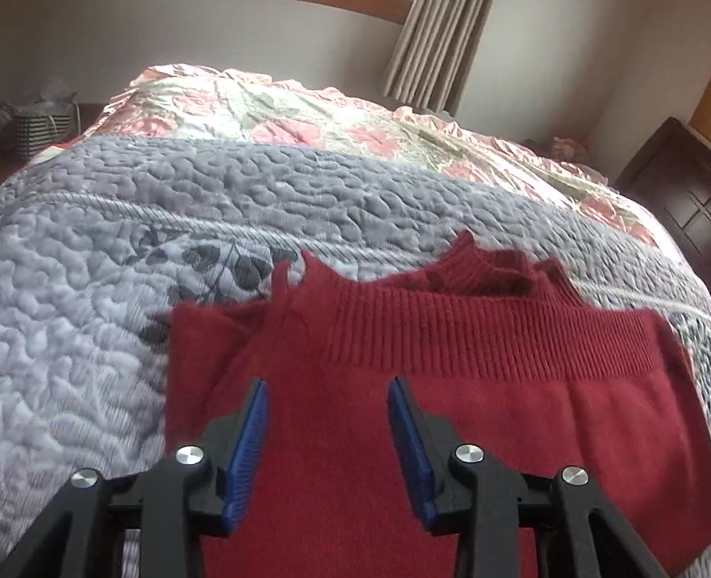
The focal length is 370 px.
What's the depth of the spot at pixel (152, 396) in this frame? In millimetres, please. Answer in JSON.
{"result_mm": 176}
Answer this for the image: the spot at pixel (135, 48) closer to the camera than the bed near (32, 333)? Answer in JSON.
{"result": false}
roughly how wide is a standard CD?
A standard CD is 12 cm across.
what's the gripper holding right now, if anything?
Nothing, the jaws are open.
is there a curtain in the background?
Yes, a beige curtain hangs by the wall at the back.
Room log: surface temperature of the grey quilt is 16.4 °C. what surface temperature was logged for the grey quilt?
The quilt's logged surface temperature is 16.4 °C.
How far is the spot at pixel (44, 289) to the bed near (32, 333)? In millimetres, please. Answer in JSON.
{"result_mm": 38}
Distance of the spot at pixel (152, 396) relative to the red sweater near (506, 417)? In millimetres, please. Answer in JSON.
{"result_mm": 218}
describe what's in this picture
Two open gripper jaws with blue pads sit over a red knit garment on a grey quilted bed, with floral fabric and a curtain behind.
